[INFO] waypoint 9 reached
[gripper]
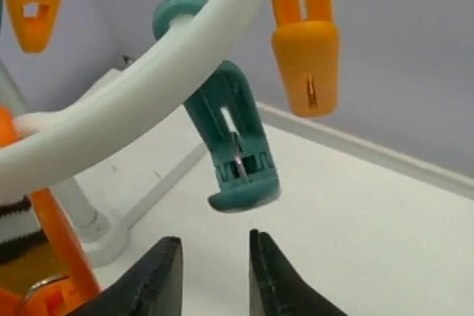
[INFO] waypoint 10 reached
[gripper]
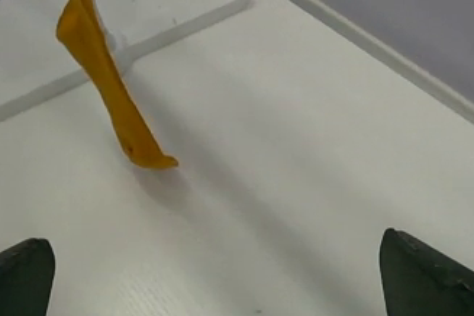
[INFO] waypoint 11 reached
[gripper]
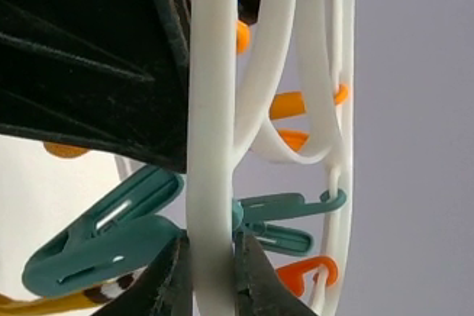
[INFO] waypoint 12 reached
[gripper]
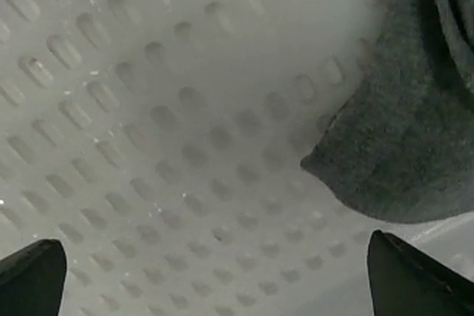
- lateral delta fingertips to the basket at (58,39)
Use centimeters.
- left 4.1cm
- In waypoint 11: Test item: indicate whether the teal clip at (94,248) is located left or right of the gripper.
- left
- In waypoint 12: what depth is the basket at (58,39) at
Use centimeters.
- roughly 15.2cm
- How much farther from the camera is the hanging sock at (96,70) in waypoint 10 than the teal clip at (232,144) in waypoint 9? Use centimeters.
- 29.7cm
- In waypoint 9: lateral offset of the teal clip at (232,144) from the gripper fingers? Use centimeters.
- right 0.5cm
